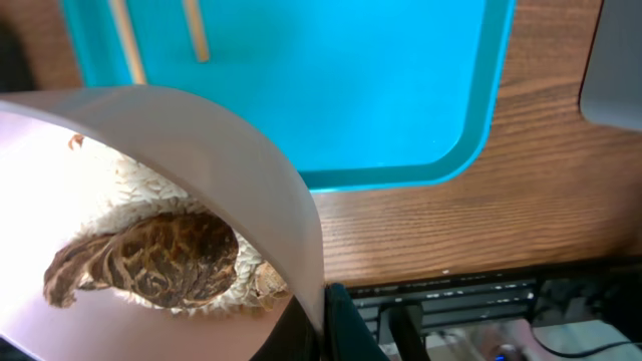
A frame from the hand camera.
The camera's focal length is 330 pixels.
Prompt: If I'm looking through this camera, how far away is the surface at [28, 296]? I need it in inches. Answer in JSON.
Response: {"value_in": 4.0}

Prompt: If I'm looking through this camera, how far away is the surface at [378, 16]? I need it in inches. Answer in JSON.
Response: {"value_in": 9.3}

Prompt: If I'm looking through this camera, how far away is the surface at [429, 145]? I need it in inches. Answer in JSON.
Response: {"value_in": 11.2}

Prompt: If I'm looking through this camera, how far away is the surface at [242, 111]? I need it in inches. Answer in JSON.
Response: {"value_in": 9.9}

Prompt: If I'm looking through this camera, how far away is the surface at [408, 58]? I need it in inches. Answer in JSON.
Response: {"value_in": 9.9}

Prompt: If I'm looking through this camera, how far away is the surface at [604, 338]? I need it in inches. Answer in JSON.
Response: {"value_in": 15.2}

